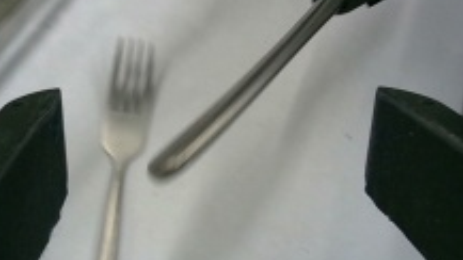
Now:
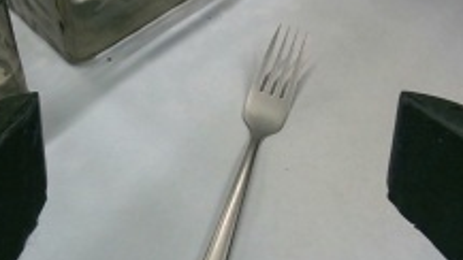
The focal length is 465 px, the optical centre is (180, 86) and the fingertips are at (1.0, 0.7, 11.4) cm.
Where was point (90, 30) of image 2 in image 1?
out of view
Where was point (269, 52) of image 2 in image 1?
[117, 65]
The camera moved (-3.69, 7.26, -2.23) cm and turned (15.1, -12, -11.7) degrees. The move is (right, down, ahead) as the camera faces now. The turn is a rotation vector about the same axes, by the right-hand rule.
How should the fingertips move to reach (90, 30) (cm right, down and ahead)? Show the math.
Match in image 1: out of view, so can't triangulate
Estimated depth ≈ 25.4 cm
Right of the camera = (x − centre x) × depth ÷ focal length = (90 − 180) × 25.4 ÷ 465 = -4.9 cm
Down from the camera = (y − centre y) × depth ÷ focal length = (30 − 86) × 25.4 ÷ 465 = -3.1 cm
Offset = (right, down, depth) − fingertips = (-4.9, -3.1, 25.4) − (1.0, 0.7, 11.4) = (-5.9, -3.8, 14.0) cm
Between the fingers? no
